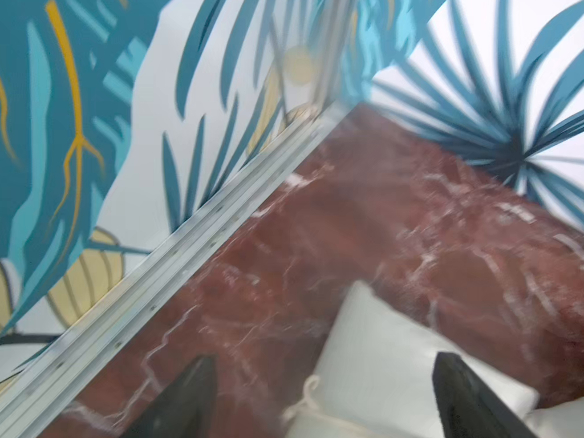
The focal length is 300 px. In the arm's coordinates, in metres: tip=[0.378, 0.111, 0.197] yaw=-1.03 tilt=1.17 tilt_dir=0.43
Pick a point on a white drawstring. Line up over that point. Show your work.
White drawstring: at (308, 406)
Going straight down, the gripper lands at: (265, 420)
Offset right in the image ~ 0.020 m
Offset up in the image ~ 0.002 m
Image right, in the arm's axes = (cos(yaw), sin(yaw)) = (cos(-1.03), sin(-1.03)) = (0.515, -0.857)
Image up, in the arm's axes = (-sin(yaw), cos(yaw)) = (0.857, 0.515)
Move = offset right * image right + offset up * image up = 0.020 * (0.515, -0.857) + 0.002 * (0.857, 0.515) = (0.012, -0.016) m
Target = tip + move = (0.378, 0.111) + (0.012, -0.016) = (0.390, 0.095) m
Length of the move = sqrt(0.012**2 + (-0.016)**2) = 0.02000 m
Already lined up (within 0.02 m)? 0.02000 >= 0.02, so no
